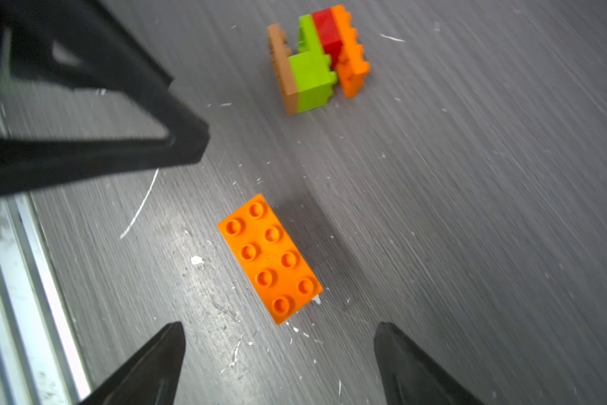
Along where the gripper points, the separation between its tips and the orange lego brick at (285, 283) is 2.8 centimetres.
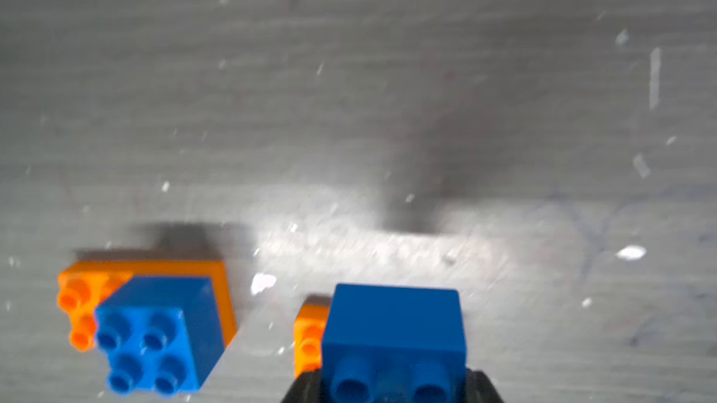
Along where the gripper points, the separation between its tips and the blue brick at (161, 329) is 3.1 centimetres.
